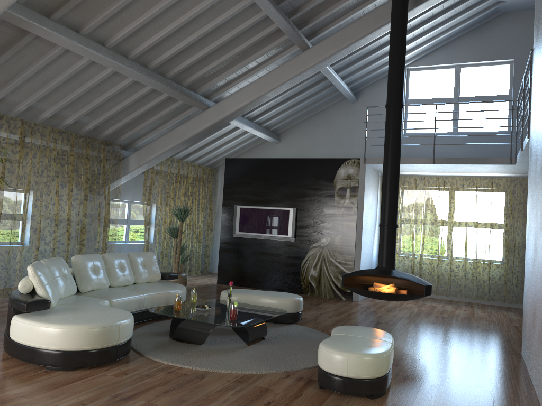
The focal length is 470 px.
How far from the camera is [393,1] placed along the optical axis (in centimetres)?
641

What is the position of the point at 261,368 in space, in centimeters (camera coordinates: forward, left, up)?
(415, 8, -146)

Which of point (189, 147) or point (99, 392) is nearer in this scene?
point (99, 392)

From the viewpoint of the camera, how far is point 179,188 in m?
17.1

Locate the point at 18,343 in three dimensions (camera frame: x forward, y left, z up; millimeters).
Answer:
(3938, 2120, -1179)

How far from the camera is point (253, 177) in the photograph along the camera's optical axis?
31.1 feet

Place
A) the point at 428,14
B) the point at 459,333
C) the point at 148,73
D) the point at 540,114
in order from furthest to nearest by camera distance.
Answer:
the point at 428,14 > the point at 148,73 > the point at 459,333 > the point at 540,114

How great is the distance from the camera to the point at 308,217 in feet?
29.4

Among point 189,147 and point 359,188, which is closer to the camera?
point 359,188

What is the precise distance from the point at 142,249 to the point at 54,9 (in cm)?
625

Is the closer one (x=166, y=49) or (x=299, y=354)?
(x=299, y=354)

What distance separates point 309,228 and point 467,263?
721cm

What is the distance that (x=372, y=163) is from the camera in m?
8.51

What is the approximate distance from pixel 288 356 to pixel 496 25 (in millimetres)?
8217

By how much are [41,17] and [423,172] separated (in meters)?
7.05

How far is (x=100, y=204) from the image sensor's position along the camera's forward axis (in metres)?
12.4

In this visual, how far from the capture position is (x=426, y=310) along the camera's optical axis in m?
7.99

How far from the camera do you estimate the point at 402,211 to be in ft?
48.0

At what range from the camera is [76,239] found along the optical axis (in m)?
11.9

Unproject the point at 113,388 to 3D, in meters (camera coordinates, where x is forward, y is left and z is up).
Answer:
(3.48, 1.17, -1.38)

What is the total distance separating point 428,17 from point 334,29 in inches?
79.0

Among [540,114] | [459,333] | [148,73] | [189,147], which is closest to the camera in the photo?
[540,114]

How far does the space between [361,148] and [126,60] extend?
5.67 metres
